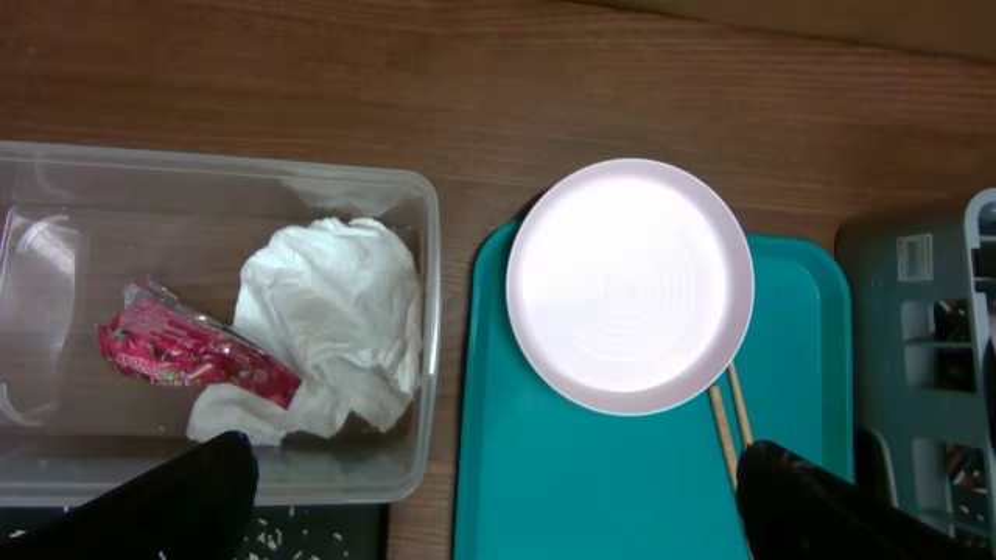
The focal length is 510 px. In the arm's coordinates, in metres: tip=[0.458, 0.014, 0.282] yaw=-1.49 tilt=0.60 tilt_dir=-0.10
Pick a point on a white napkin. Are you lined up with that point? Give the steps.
White napkin: at (330, 302)
Spot straight below the gripper: (448, 378)
Error right in the image ≈ -0.083 m
Error up in the image ≈ 0.053 m
Image right, in the arm's axes = (cos(yaw), sin(yaw)) = (cos(-1.49), sin(-1.49)) = (0.081, -0.997)
Image up, in the arm's axes = (-sin(yaw), cos(yaw)) = (0.997, 0.081)
Move = error right · image right + error up · image up = -0.083 · (0.081, -0.997) + 0.053 · (0.997, 0.081) = (0.046, 0.087) m
Target = tip + move = (0.458, 0.014) + (0.046, 0.087) = (0.504, 0.101) m
Distance to move = √(0.046² + 0.087²) = 0.098 m
Lined up (within 0.02 m)? 0.098 ≥ 0.02, so no
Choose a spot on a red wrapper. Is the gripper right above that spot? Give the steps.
Red wrapper: at (167, 344)
Spot straight below the gripper: (448, 378)
Error right in the image ≈ -0.184 m
Error up in the image ≈ 0.022 m
Image right, in the arm's axes = (cos(yaw), sin(yaw)) = (cos(-1.49), sin(-1.49)) = (0.081, -0.997)
Image up, in the arm's axes = (-sin(yaw), cos(yaw)) = (0.997, 0.081)
Move = error right · image right + error up · image up = -0.184 · (0.081, -0.997) + 0.022 · (0.997, 0.081) = (0.007, 0.185) m
Target = tip + move = (0.458, 0.014) + (0.007, 0.185) = (0.465, 0.199) m
Distance to move = √(0.007² + 0.185²) = 0.185 m
Lined up (within 0.02 m)? 0.185 ≥ 0.02, so no
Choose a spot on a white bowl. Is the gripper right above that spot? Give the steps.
White bowl: at (631, 269)
Spot straight below the gripper: (448, 378)
Error right in the image ≈ 0.138 m
Error up in the image ≈ 0.084 m
Image right, in the arm's axes = (cos(yaw), sin(yaw)) = (cos(-1.49), sin(-1.49)) = (0.081, -0.997)
Image up, in the arm's axes = (-sin(yaw), cos(yaw)) = (0.997, 0.081)
Move = error right · image right + error up · image up = 0.138 · (0.081, -0.997) + 0.084 · (0.997, 0.081) = (0.095, -0.131) m
Target = tip + move = (0.458, 0.014) + (0.095, -0.131) = (0.553, -0.117) m
Distance to move = √(0.095² + (-0.131)²) = 0.162 m
Lined up (within 0.02 m)? 0.162 ≥ 0.02, so no
